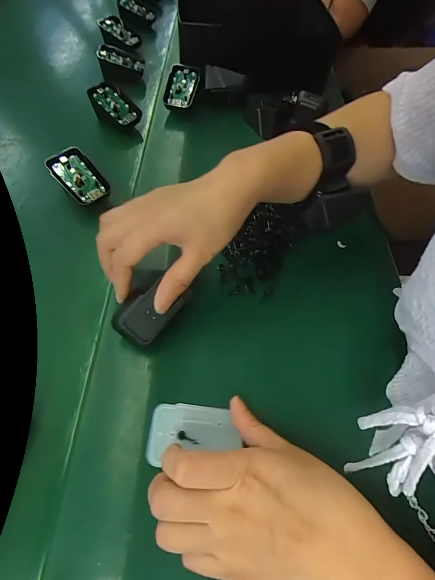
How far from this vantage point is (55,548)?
206mm

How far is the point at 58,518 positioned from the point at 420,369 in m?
0.26

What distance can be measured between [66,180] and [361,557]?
0.40 meters

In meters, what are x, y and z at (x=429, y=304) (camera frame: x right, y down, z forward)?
(0.127, 0.009, 0.192)

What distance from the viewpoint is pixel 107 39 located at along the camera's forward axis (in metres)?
0.52

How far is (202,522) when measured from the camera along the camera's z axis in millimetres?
182

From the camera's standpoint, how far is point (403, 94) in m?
0.27

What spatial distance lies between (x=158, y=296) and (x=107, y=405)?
95mm

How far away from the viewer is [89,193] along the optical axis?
350 millimetres

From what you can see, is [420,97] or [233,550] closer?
[233,550]

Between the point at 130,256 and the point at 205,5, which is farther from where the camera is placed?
the point at 205,5

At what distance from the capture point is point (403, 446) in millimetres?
166

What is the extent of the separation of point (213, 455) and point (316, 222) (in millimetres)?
203

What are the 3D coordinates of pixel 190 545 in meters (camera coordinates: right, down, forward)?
(-0.015, 0.144, 0.181)

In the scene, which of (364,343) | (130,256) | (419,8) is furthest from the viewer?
(419,8)

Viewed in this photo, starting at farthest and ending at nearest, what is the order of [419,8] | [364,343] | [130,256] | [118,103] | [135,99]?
[419,8]
[135,99]
[118,103]
[364,343]
[130,256]

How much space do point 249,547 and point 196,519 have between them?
32 millimetres

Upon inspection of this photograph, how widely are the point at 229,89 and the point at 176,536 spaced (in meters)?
0.50

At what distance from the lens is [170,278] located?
9.93 inches

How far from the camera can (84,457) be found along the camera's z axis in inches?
9.22

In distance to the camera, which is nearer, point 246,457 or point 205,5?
point 246,457

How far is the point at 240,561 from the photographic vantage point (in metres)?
0.18

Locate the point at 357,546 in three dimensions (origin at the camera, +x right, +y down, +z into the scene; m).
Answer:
(0.075, 0.137, 0.171)
